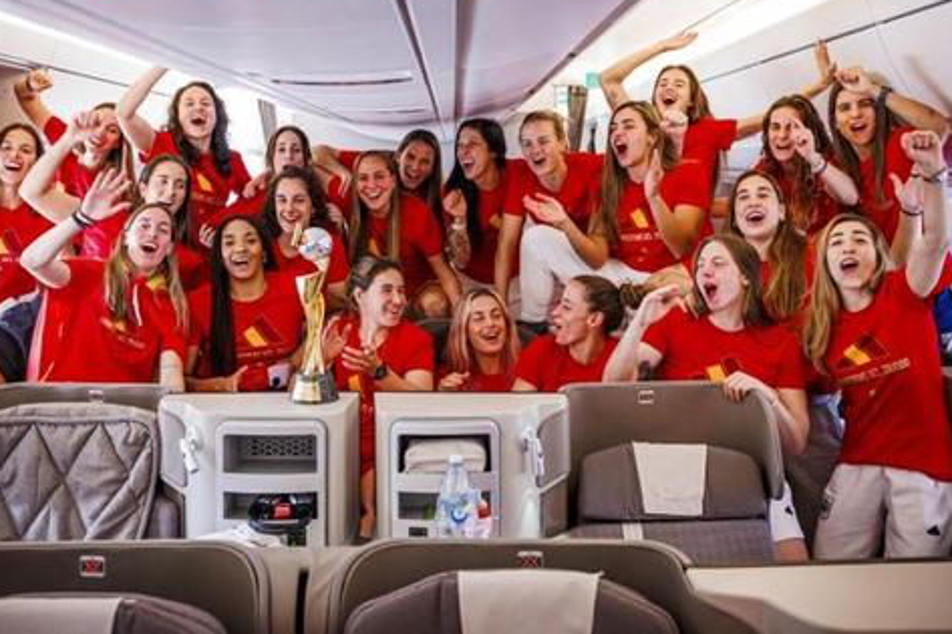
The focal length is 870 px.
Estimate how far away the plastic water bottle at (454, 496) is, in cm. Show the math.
Opposite edges: (458, 454), (456, 537)
Actual size ≈ 20.2 cm
Apparent size = √((458 − 456)² + (537 − 454)²) = 83 px
Distance = focal length × actual size / apparent size = 870 × 20.2 / 83 = 211.7 cm
